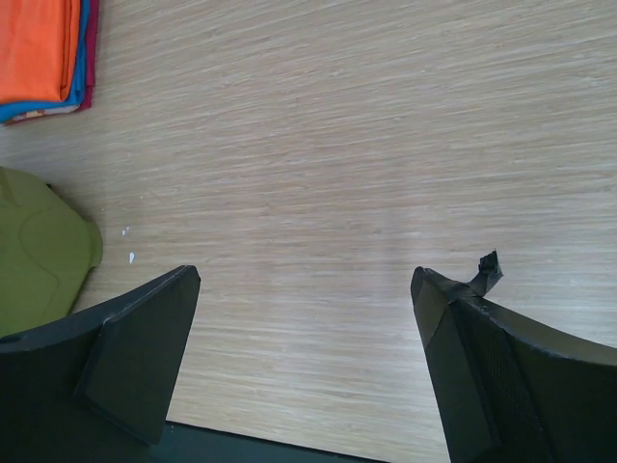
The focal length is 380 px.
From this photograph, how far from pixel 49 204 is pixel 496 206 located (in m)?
0.574

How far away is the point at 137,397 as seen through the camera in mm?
99

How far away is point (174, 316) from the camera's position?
123 mm

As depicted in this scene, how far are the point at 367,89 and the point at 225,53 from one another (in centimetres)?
21.7

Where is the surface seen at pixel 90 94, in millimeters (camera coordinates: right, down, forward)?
(-359, -223, 609)

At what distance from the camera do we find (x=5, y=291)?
1.481 ft

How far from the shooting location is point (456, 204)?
15.27 inches

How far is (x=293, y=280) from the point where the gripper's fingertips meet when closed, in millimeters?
305

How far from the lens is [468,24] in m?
0.396

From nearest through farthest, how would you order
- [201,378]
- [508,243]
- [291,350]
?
[508,243], [291,350], [201,378]

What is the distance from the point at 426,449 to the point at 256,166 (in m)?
0.372

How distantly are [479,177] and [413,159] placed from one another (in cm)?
7.0

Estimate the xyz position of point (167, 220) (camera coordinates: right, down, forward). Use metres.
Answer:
(-0.202, -0.015, 0.534)

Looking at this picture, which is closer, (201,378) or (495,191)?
(495,191)

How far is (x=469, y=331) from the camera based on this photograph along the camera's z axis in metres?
0.101

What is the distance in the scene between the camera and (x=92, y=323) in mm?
85

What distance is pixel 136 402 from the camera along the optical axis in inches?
3.88

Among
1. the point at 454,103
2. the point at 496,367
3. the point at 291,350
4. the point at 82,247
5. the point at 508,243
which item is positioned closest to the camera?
the point at 496,367

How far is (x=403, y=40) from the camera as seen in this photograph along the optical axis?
0.422 metres

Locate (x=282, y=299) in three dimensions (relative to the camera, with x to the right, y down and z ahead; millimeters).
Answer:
(-33, 82, 455)

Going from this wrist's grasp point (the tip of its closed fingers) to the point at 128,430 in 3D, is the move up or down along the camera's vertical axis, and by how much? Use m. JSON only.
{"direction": "down", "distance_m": 0.033}

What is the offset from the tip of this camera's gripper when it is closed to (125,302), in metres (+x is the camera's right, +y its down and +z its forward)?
(-0.046, 0.001, -0.049)

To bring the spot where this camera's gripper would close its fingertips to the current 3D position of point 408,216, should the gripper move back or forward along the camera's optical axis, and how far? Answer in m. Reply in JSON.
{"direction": "forward", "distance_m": 0.256}

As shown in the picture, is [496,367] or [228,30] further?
[228,30]

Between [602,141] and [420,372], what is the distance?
280 millimetres

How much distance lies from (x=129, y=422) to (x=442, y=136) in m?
0.385
